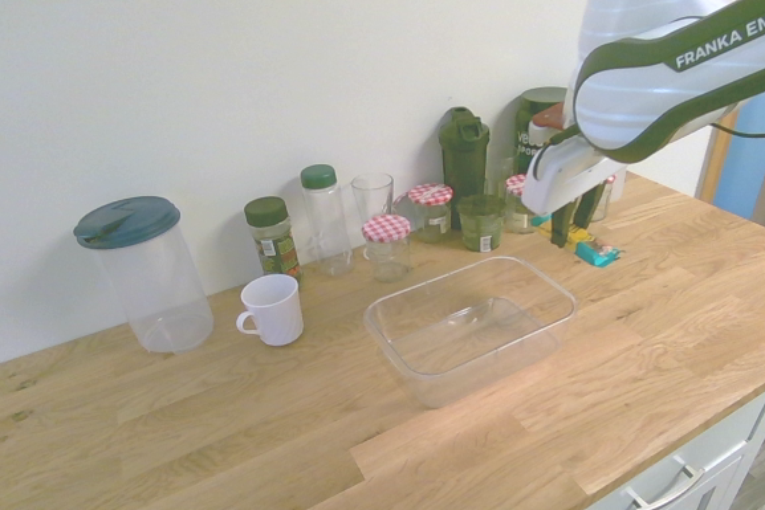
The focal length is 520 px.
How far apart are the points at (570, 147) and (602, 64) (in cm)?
15.6
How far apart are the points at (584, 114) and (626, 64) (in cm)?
5.2
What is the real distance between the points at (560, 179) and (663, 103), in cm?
18.8
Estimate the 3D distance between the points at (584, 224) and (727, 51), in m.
0.368
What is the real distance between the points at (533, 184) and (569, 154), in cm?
4.9
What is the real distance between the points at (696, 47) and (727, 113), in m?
0.127
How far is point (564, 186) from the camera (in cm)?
58.9
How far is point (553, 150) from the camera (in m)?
0.556
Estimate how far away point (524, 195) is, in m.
0.599
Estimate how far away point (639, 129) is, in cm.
40.9
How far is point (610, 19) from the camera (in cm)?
47.5
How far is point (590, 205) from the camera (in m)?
0.683
